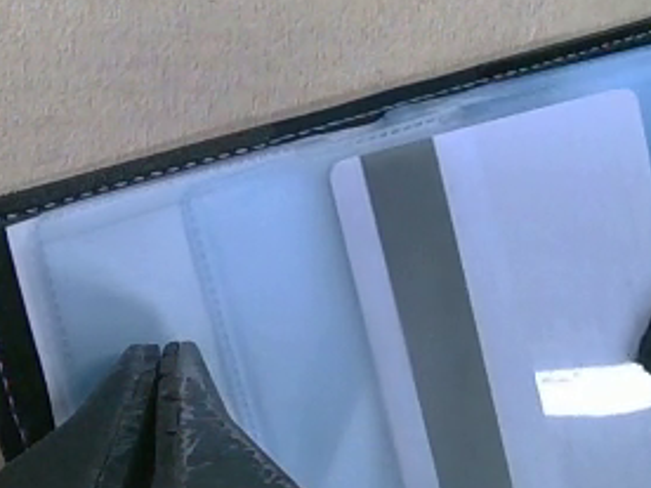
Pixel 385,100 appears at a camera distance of 17 centimetres.
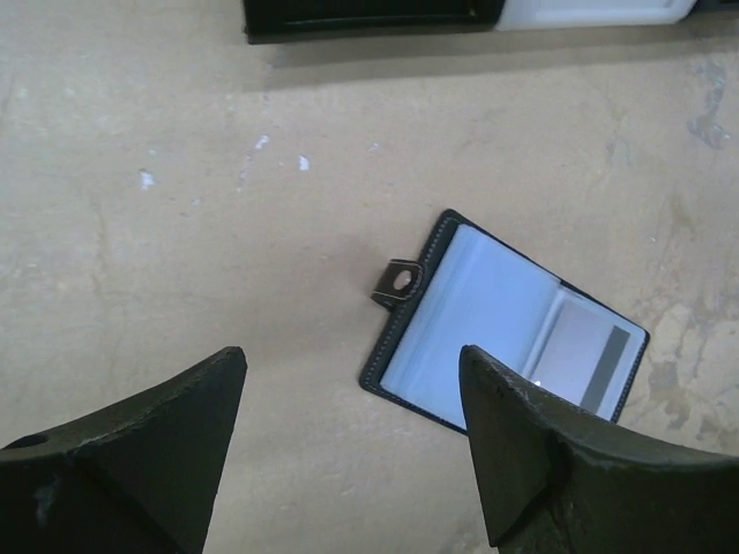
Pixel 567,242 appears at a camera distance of 27 centimetres.
